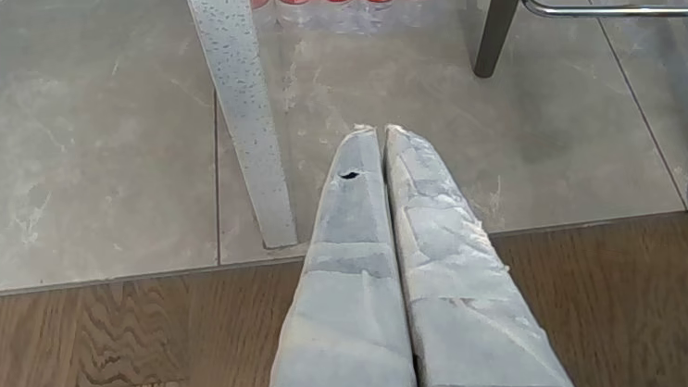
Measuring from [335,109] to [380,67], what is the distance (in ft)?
0.34

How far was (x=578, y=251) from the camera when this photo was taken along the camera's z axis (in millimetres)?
766

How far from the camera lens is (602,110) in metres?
0.87

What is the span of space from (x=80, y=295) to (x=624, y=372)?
0.65 meters

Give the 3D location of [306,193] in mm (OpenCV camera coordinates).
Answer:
(-51, -1, 809)

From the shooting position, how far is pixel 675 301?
736 mm

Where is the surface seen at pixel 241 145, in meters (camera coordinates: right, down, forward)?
(-0.096, -0.044, 0.561)

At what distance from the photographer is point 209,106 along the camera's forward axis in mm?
877

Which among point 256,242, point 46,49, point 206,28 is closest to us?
point 206,28

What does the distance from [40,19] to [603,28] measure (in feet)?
2.95

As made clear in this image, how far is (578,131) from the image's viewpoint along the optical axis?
85.4 centimetres

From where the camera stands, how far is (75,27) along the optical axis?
0.95 m

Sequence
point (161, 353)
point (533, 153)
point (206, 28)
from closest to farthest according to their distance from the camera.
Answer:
1. point (206, 28)
2. point (161, 353)
3. point (533, 153)

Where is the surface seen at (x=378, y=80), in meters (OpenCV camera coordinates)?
(0.050, -0.169, 0.900)

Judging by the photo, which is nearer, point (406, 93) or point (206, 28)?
point (206, 28)

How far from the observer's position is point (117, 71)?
909 mm

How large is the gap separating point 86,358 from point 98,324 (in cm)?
4.1

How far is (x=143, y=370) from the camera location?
0.69 m

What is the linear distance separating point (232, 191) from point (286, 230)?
0.405 ft

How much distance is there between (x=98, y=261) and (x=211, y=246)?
0.14m

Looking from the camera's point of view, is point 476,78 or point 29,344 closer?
point 29,344

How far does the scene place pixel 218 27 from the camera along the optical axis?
42.5 centimetres

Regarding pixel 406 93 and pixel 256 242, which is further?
pixel 406 93
